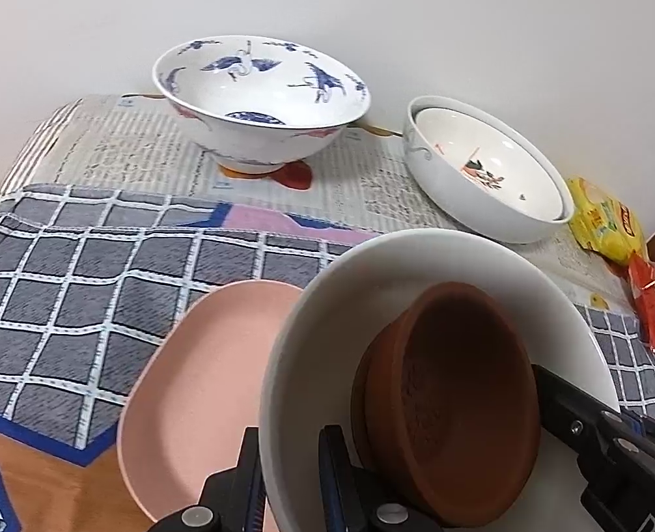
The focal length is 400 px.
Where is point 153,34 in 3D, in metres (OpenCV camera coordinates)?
(-0.171, -0.253, 0.344)

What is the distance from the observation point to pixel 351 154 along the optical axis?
0.406m

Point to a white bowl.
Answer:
(298, 353)

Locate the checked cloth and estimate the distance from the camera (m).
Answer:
[37,301], 0.205 m

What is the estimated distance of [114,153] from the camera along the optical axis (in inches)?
12.40

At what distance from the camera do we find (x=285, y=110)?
0.382m

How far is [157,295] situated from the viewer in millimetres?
227

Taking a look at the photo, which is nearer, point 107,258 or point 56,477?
point 56,477

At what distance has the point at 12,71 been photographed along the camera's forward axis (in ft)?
1.055

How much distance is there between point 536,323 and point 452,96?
38.1cm

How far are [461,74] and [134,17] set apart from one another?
0.356 m

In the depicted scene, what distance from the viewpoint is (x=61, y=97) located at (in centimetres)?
36.6

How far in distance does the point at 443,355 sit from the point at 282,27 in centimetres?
37.3

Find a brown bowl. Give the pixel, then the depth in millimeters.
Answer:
(454, 398), 127 millimeters

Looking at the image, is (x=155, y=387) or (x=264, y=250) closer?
(x=155, y=387)

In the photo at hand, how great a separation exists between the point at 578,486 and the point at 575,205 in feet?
1.508

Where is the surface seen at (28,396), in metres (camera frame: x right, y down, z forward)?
(-0.154, 0.061, 0.157)

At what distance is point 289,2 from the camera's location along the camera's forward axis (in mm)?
342

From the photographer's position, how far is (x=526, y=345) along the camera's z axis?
137 millimetres

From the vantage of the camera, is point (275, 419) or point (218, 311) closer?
point (275, 419)
